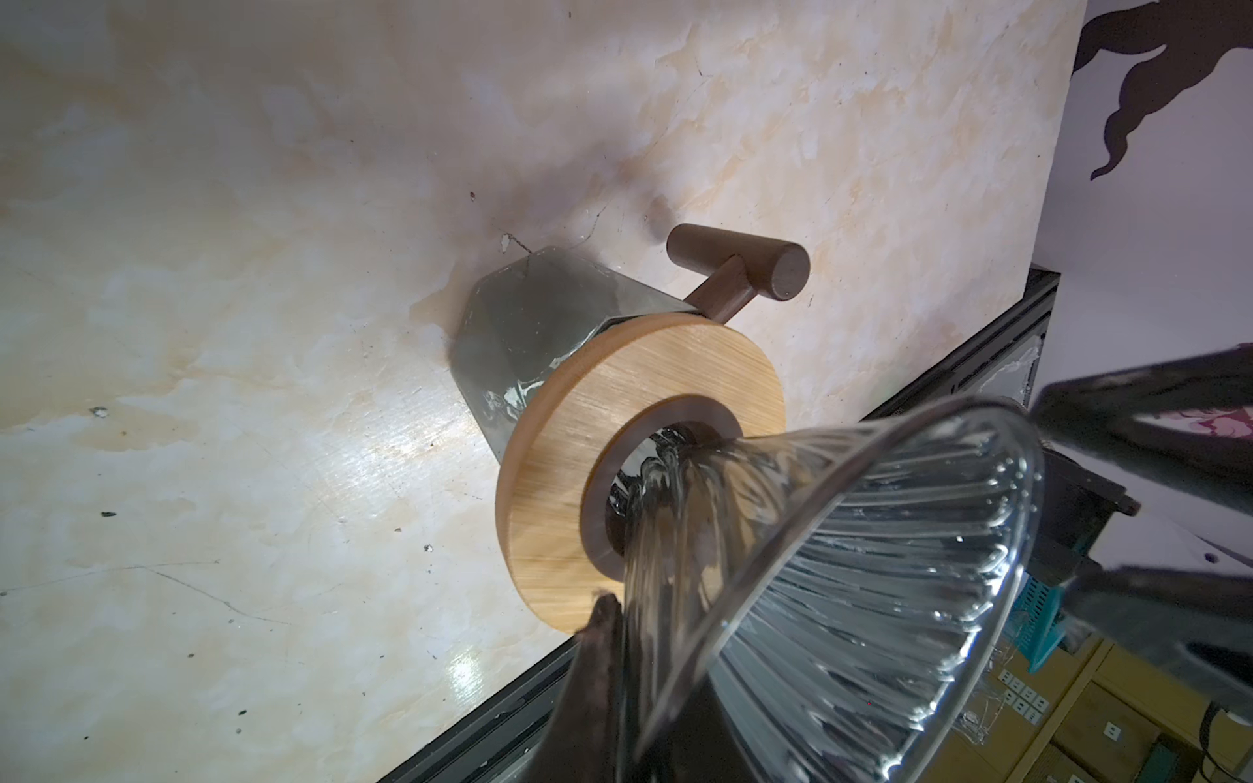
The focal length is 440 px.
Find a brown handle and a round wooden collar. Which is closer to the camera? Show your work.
Brown handle: at (750, 265), depth: about 15.7 cm
Round wooden collar: at (667, 365), depth: about 11.9 cm
Compare the depths: 11.9 < 15.7
Answer: round wooden collar
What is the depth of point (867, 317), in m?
0.347
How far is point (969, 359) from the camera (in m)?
0.458
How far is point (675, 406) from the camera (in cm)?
12.5
